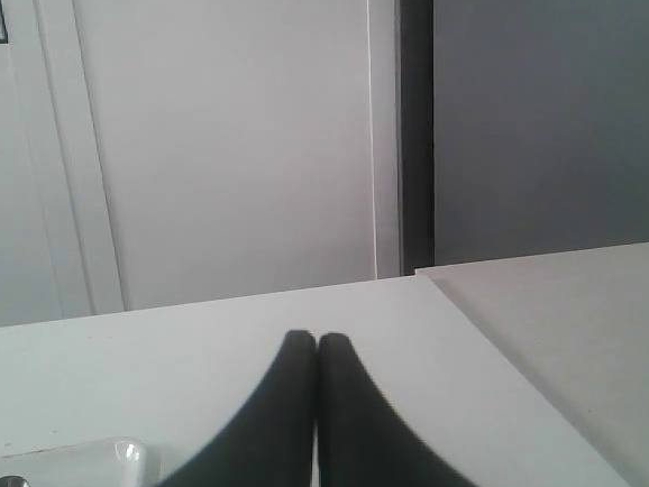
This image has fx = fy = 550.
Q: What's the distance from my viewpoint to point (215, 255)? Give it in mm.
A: 1165
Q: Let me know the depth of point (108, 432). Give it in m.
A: 0.510
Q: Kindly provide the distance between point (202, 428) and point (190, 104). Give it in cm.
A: 71.5
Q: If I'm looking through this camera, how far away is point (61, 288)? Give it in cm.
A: 109.7
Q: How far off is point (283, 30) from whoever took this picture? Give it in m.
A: 1.056
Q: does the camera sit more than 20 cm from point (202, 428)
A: Yep.
